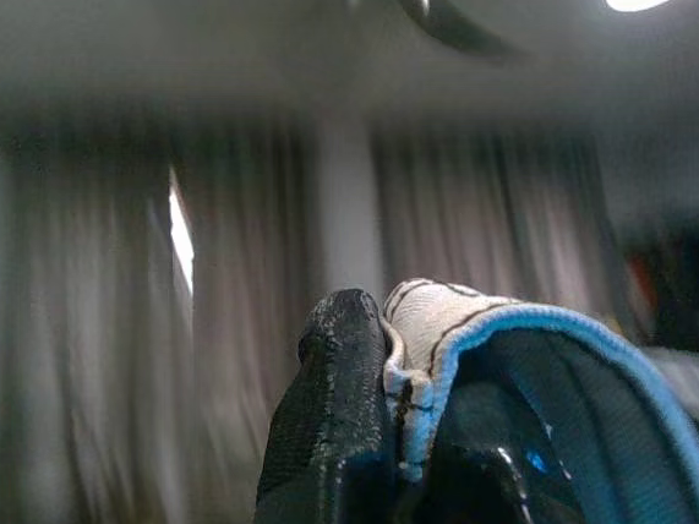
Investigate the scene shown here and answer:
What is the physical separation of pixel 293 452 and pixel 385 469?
0.036 ft

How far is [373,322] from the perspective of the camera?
7.7 centimetres

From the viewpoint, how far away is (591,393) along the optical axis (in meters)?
0.08

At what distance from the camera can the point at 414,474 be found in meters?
0.06

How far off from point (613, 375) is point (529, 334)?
0.01 meters

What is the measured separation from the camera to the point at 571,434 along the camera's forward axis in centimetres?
7.8

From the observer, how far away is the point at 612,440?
77 millimetres

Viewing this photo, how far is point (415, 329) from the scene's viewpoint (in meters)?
0.07

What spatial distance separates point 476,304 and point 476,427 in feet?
0.06

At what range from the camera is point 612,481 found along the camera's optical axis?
7.8 cm

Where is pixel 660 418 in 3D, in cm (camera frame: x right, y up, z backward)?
(4.5, -2.3, -7.3)

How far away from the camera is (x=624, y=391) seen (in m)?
0.07

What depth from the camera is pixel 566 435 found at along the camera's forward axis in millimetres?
78

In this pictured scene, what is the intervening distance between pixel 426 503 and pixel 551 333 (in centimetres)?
3.0

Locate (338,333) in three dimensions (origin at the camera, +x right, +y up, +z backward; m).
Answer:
(-0.002, -0.010, -0.073)

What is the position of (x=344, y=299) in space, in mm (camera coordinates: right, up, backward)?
(-1, -6, -84)
